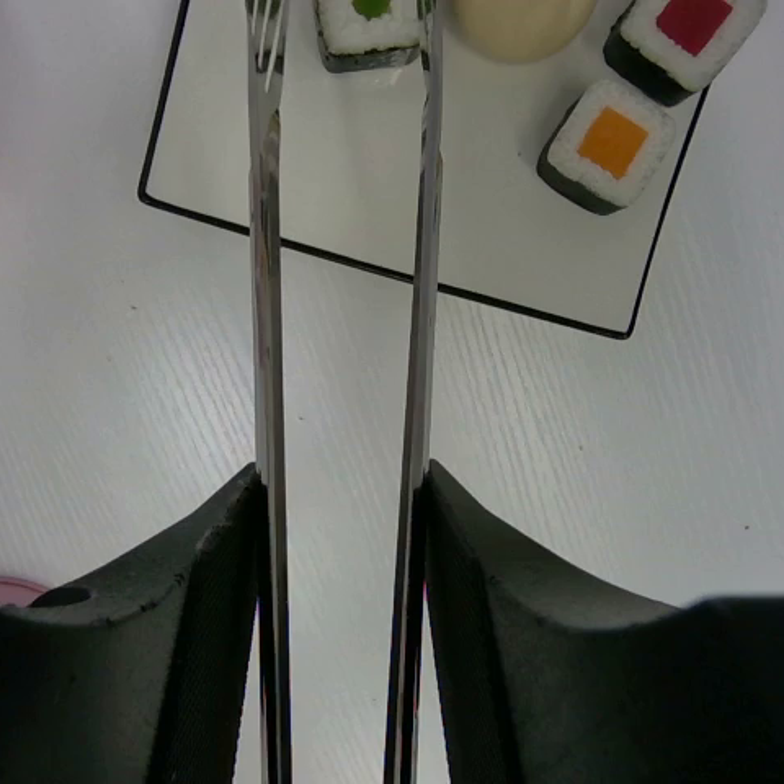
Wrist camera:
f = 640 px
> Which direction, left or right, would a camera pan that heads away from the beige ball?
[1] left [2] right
1
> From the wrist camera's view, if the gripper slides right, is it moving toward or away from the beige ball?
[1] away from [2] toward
2
